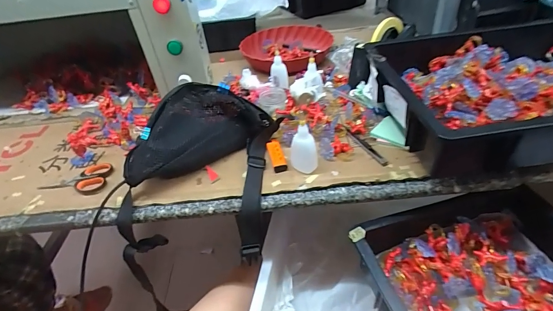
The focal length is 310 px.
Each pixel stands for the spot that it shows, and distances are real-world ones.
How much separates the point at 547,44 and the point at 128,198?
2.839ft

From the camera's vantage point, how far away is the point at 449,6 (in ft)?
2.190

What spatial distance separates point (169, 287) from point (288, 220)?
87.8cm

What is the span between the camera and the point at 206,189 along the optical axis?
1.628 ft

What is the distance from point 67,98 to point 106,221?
430 mm

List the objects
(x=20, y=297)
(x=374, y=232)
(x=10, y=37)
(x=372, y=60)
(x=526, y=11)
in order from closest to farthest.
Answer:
(x=374, y=232) → (x=372, y=60) → (x=526, y=11) → (x=20, y=297) → (x=10, y=37)

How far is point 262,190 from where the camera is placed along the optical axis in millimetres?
485

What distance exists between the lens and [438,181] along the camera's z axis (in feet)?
1.546

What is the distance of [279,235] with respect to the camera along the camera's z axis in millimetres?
656

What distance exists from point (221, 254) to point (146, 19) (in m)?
0.982

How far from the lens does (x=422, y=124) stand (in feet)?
1.430

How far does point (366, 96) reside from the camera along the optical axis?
0.634 meters

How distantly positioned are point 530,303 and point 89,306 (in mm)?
1143

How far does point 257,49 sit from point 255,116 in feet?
1.511

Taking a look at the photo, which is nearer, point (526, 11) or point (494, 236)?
point (494, 236)

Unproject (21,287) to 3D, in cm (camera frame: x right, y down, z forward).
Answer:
(-61.6, 31.9, 75.1)

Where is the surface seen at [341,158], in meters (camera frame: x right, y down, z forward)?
(0.107, 0.005, 0.513)

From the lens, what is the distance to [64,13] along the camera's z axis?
0.595 metres

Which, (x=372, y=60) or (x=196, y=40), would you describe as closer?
(x=372, y=60)

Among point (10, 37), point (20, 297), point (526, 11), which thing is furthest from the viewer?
point (10, 37)

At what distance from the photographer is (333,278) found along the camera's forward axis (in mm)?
611

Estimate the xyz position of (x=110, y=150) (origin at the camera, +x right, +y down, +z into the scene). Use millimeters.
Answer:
(-332, -9, 622)

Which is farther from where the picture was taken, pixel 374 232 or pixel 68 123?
pixel 68 123
